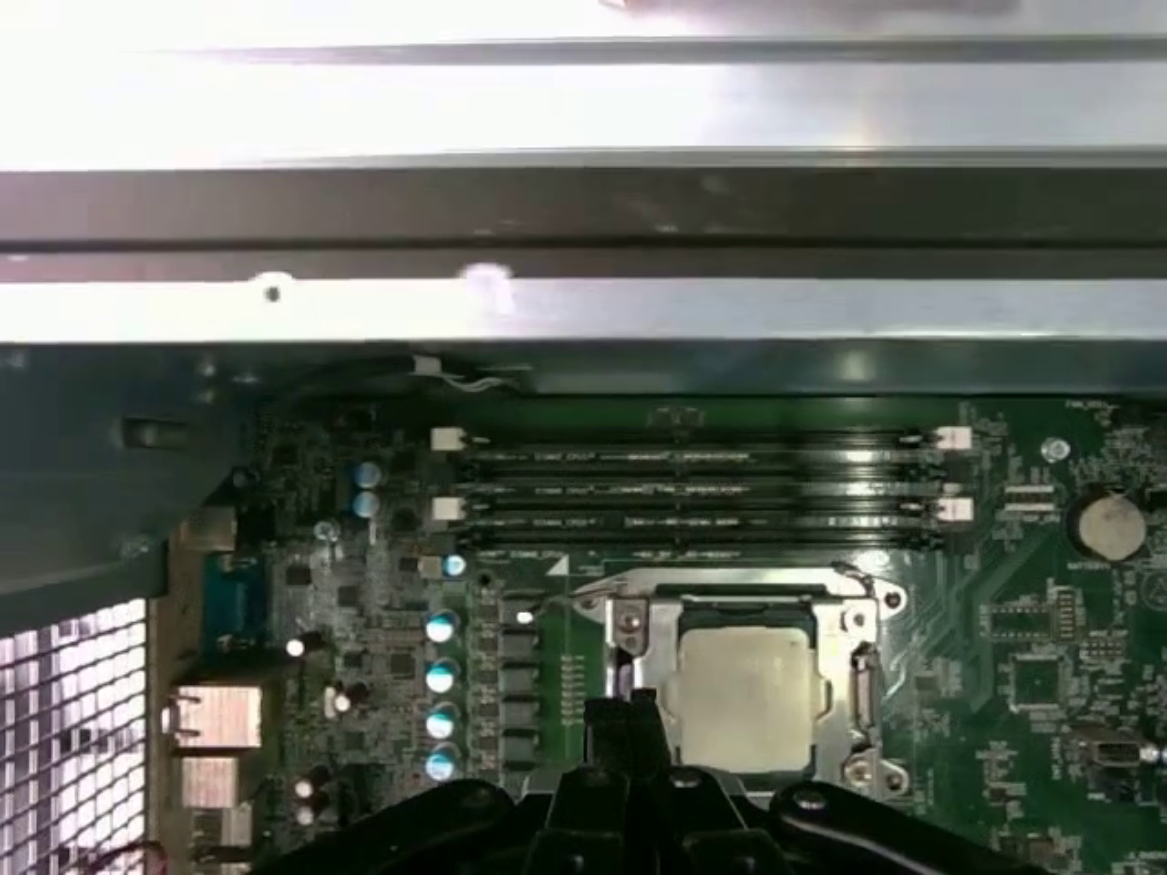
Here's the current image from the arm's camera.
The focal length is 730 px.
Prompt: What's the minimum gripper opening that fits around the coin battery near (1107,527)? No need to be exact.
Response: ~2 centimetres.

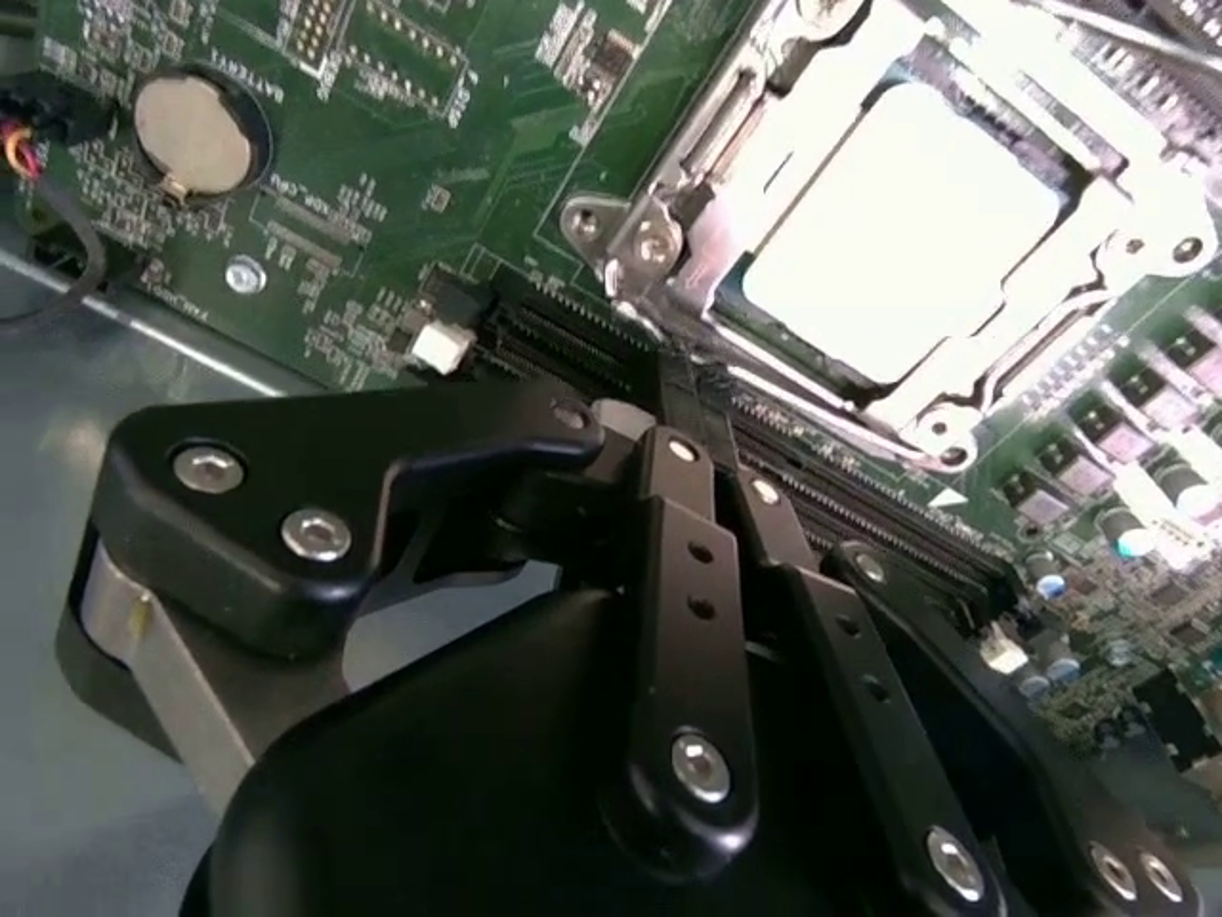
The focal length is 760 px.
Prompt: What's the minimum gripper opening that fits around the coin cell battery near (189,130)? No need to be exact.
Response: ~2 centimetres.

